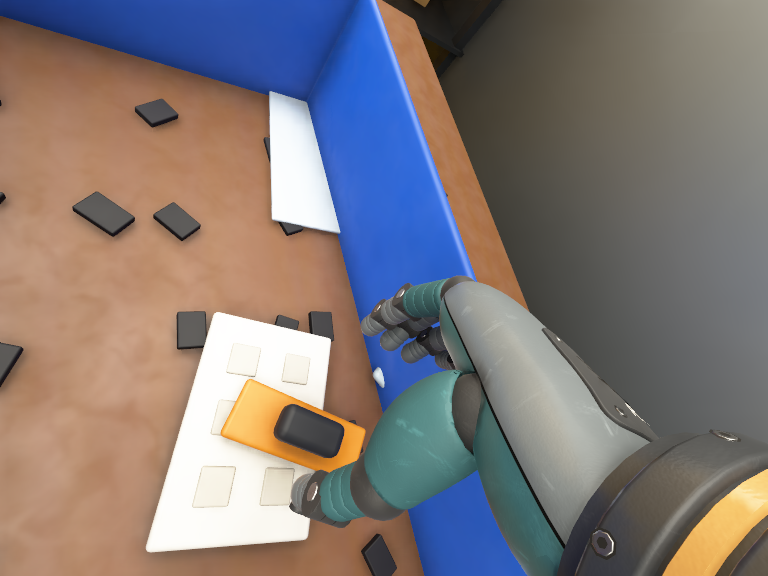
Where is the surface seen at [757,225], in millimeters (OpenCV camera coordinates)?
(771, -129, 698)

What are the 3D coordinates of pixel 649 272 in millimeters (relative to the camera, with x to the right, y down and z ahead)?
(663, -39, 844)

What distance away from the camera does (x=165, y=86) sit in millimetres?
385

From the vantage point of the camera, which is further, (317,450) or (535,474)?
(317,450)

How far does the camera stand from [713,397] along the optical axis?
0.76 m

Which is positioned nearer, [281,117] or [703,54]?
[281,117]

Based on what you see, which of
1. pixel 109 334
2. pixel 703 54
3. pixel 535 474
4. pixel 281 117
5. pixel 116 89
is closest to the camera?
pixel 535 474

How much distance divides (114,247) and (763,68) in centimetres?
114.6

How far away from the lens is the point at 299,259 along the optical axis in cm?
40.1

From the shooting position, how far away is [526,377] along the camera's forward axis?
84 mm

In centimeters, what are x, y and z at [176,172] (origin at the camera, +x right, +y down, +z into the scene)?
(-21.8, -12.1, 35.6)

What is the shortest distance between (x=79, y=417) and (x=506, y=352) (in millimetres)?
309

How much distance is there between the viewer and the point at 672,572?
0.05 metres

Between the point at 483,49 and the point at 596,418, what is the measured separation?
143.4cm

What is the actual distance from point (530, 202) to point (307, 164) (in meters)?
0.85

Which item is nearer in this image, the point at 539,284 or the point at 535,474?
the point at 535,474

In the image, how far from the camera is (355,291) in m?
0.42

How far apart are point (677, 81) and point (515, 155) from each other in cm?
41.1

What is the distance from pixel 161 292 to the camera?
1.007 feet

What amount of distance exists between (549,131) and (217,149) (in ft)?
3.22

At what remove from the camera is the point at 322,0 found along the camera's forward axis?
0.38 metres

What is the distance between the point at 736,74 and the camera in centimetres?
71.0

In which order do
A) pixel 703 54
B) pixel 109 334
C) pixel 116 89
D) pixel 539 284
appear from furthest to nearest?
pixel 539 284 → pixel 703 54 → pixel 116 89 → pixel 109 334
